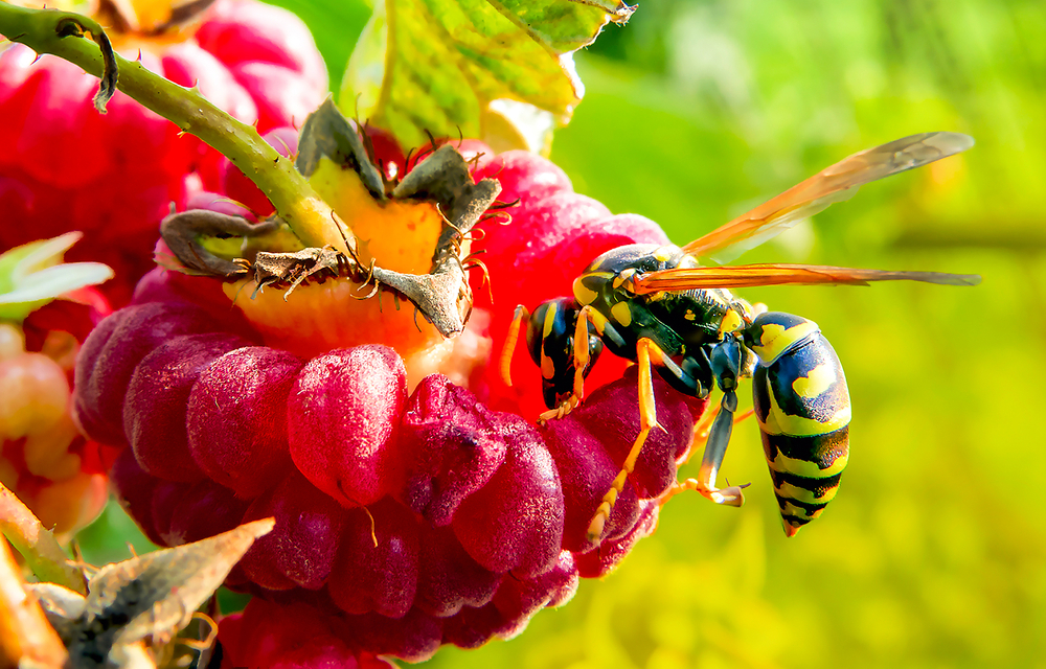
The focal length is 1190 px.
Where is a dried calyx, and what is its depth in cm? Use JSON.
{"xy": [353, 266], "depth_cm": 3.8}
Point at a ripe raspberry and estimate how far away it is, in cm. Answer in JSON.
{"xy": [384, 441], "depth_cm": 3.5}
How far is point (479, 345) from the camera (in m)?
0.04
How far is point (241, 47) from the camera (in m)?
0.05
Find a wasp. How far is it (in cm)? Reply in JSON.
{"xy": [727, 337], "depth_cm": 4.7}
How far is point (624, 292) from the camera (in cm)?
4.2
